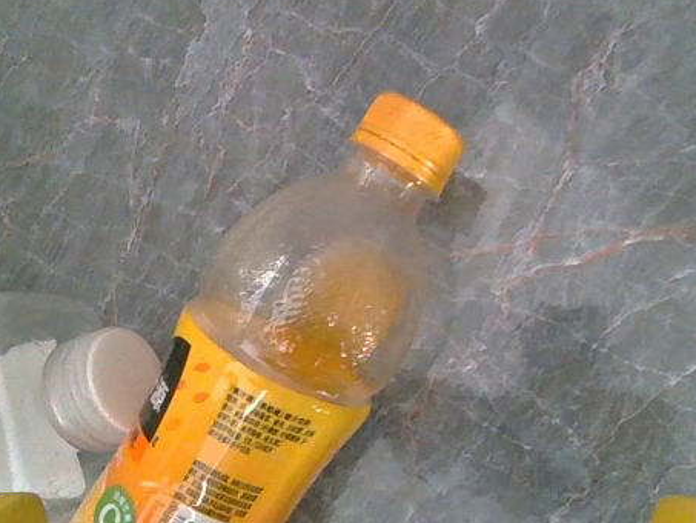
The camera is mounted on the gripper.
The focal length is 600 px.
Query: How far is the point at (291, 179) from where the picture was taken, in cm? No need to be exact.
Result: 22 cm.
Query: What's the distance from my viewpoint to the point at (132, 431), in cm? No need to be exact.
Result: It's 17 cm away.
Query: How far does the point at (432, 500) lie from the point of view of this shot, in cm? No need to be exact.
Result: Its depth is about 19 cm.
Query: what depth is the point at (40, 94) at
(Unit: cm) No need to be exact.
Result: About 27 cm.
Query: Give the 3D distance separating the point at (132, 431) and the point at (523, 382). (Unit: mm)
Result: Straight line: 120 mm.
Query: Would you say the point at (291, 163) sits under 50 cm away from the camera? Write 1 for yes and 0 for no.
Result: 1
